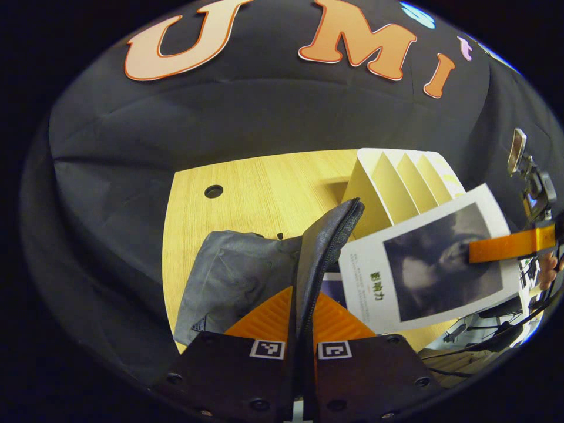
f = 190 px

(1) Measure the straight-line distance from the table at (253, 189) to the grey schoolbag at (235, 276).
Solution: 30.3 cm
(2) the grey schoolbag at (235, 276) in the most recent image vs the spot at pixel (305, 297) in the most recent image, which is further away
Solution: the grey schoolbag at (235, 276) in the most recent image
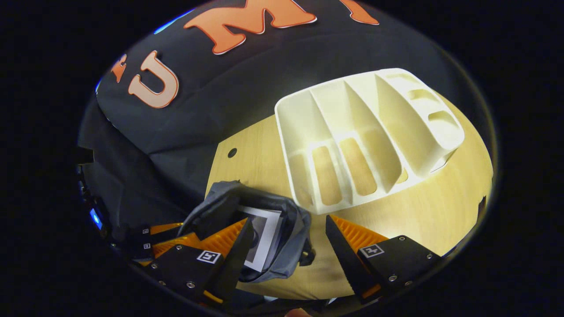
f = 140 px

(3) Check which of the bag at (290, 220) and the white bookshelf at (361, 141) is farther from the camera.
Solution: the white bookshelf
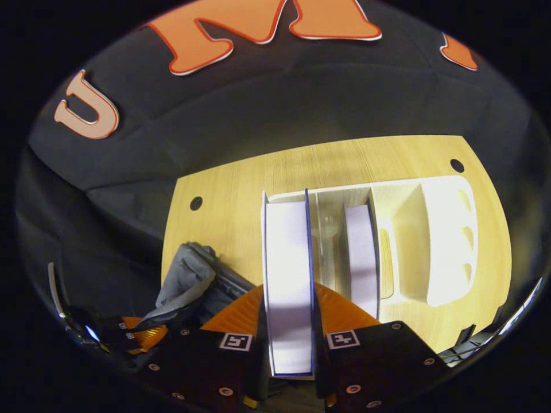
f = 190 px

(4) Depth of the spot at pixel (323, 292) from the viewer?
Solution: 12.1 cm
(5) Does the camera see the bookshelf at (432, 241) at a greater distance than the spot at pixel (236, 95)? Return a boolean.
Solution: false
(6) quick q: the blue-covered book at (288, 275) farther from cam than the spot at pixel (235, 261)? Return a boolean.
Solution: false
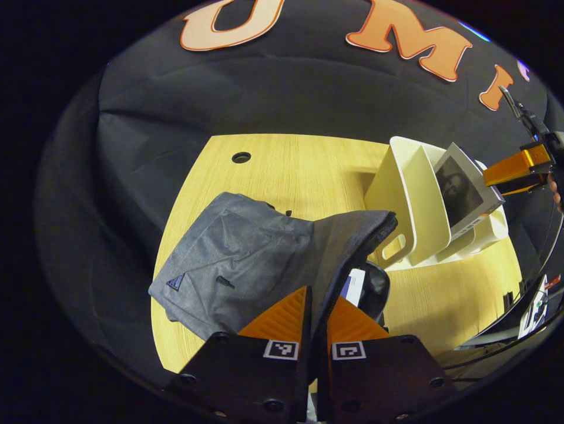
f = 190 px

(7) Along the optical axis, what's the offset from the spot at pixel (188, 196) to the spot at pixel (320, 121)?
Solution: 7.4 cm
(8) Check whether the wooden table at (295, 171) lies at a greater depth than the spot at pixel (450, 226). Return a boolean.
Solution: true
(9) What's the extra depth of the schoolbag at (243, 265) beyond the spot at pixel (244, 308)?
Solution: 4.8 cm
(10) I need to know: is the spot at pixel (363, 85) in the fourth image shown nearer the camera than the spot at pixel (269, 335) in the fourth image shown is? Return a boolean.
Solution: false
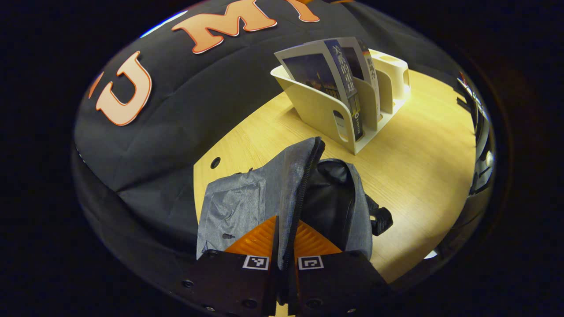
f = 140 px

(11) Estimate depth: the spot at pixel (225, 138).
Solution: 58.2 cm
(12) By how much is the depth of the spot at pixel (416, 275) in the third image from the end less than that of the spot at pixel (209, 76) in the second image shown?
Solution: 14.3 cm
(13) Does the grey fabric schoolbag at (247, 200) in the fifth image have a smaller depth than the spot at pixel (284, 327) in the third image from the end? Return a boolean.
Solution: false
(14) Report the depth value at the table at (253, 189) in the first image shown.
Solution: 54.6 cm
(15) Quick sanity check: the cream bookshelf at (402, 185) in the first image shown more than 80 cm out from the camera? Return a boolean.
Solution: false
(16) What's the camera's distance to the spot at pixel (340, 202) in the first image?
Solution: 52.6 cm
